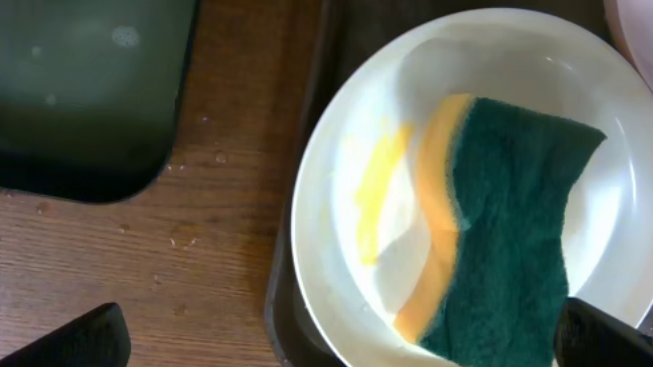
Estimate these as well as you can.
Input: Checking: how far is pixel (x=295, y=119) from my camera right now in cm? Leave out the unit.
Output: 20.1
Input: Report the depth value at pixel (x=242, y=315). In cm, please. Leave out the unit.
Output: 21.0
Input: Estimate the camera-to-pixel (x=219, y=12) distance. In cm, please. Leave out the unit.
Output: 19.1
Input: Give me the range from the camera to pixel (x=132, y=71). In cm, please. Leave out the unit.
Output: 19.0
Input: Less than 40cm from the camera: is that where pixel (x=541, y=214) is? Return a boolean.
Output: true
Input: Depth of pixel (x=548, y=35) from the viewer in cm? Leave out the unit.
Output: 19.8
